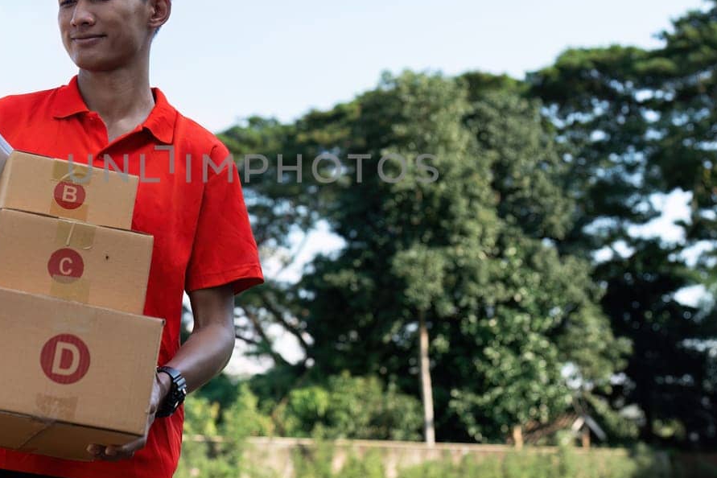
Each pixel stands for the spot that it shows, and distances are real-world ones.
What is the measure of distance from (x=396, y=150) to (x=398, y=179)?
2.59ft

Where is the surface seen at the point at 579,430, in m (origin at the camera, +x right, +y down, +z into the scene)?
(5.17, 4.49, 28.08)

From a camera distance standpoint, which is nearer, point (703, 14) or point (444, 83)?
point (444, 83)

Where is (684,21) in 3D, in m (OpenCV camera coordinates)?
(8.02, -5.39, 29.03)

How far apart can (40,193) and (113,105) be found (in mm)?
379

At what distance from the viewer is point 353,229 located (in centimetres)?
2473

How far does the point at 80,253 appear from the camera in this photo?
151 centimetres

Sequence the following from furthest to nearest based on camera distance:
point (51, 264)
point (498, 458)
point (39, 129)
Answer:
point (498, 458)
point (39, 129)
point (51, 264)

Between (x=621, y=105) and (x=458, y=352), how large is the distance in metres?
9.17

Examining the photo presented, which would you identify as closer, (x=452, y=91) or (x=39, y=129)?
(x=39, y=129)

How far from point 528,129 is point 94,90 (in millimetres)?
24338

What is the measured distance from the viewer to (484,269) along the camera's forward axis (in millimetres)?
23599

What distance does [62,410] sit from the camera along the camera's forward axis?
1422 mm

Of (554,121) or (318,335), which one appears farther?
(554,121)

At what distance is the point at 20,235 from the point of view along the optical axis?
4.84ft

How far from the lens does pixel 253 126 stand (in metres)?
30.9

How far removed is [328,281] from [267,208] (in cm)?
579

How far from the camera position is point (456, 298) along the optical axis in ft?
80.1

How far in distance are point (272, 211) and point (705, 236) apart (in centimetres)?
1058

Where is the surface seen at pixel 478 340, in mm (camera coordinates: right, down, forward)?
(2435, 2073, 24143)

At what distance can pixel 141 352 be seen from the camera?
58.4 inches

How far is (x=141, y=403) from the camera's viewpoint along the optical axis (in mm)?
1477

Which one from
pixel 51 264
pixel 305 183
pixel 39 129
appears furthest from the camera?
pixel 305 183
